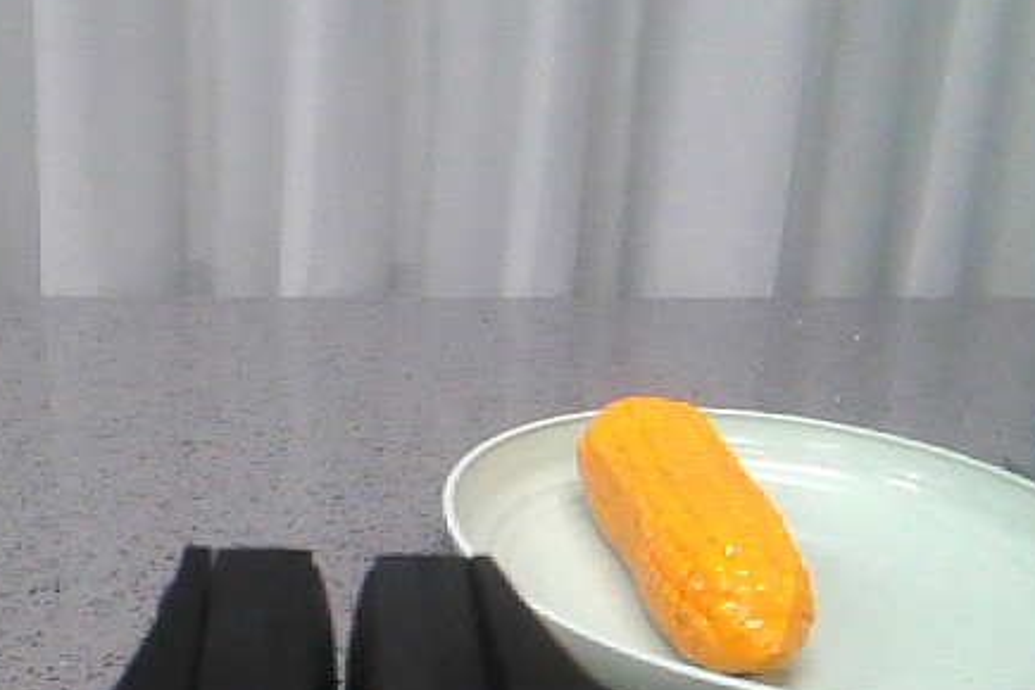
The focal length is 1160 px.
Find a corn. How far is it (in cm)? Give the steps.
Location: (695, 531)
Endpoints: (630, 571), (765, 495)
Size in the image = sqrt((765 - 630)**2 + (571 - 495)**2) = 155 px
Real size ~ 4.3 cm
Depth = focal length * real size / size in the image = 1160 * 4.3 / 155 = 32.2 cm
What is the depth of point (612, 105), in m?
0.726
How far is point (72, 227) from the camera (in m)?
0.691
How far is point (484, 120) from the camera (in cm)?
71.7
